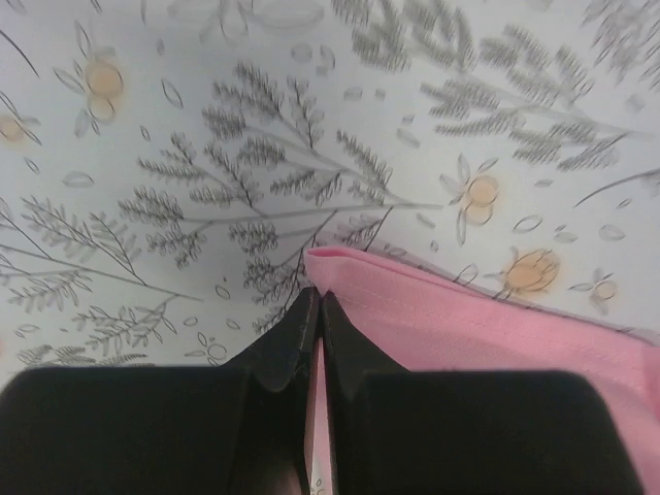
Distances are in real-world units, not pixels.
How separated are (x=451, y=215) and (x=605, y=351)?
0.283ft

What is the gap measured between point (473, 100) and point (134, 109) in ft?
0.385

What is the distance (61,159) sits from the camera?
150 millimetres

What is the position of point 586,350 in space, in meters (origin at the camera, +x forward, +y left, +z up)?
(0.160, -0.106, -0.040)

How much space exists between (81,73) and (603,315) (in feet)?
0.701

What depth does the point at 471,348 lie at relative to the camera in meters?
0.161

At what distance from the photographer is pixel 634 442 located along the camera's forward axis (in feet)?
0.549

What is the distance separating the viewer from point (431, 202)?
0.147m

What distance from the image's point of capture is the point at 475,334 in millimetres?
160

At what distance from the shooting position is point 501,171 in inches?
5.56

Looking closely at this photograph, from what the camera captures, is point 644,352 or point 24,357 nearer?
point 644,352

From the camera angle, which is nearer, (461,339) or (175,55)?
(175,55)

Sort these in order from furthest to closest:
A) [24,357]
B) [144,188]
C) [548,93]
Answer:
[24,357]
[144,188]
[548,93]

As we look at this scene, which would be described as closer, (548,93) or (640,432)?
(548,93)

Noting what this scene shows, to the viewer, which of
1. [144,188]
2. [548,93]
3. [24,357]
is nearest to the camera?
[548,93]

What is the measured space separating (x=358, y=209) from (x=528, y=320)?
80 mm

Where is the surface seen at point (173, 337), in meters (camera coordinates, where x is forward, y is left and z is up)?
(0.174, 0.064, -0.037)

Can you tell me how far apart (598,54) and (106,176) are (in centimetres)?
17.4

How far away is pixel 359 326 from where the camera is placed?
16.2 cm

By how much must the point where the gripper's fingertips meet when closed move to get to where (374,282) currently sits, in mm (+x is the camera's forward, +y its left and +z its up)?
(7, -22, 6)

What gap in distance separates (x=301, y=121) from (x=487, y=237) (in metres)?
0.080

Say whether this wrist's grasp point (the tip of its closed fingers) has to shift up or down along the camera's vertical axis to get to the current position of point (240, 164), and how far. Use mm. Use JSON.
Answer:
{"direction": "up", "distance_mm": 49}

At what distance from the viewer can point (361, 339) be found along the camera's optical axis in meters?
0.095

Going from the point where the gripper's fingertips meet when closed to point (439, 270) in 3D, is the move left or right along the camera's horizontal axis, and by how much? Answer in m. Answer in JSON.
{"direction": "right", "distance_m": 0.047}

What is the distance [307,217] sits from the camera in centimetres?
15.2

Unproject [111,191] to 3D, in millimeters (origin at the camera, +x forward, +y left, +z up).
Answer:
(153, 80, 23)

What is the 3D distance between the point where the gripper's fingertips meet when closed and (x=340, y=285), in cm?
1.3
